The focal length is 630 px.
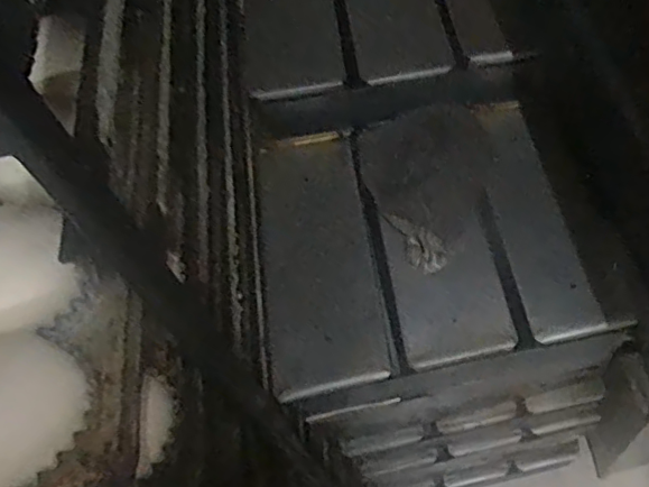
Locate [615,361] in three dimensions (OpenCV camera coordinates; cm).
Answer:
(46.9, 19.3, 94.9)

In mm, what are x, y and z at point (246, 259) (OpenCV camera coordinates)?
(-77, 17, 715)

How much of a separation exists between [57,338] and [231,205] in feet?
0.956

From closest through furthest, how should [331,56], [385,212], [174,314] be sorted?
1. [174,314]
2. [385,212]
3. [331,56]

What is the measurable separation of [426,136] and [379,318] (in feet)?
0.878

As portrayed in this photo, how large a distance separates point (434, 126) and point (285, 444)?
45.2 centimetres

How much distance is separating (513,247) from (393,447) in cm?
39.4

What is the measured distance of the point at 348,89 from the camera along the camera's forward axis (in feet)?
2.859

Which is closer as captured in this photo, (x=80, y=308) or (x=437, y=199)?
(x=80, y=308)

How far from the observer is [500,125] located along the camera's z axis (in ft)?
2.798

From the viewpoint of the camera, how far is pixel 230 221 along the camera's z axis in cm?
69.0

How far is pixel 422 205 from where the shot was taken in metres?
0.788

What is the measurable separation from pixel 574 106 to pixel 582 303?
0.999 ft

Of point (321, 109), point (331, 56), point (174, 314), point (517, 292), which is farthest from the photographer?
point (331, 56)

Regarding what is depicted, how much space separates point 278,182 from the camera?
89.4 cm

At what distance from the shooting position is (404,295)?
0.745 metres

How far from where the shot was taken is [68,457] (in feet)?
1.245

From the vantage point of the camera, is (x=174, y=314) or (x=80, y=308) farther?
(x=174, y=314)

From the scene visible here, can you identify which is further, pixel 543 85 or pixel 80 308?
pixel 543 85

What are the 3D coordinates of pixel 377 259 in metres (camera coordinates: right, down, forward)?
(0.067, 0.020, 0.773)

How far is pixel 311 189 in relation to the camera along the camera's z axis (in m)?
0.875

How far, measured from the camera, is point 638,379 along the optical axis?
943mm

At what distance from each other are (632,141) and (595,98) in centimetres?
8.8
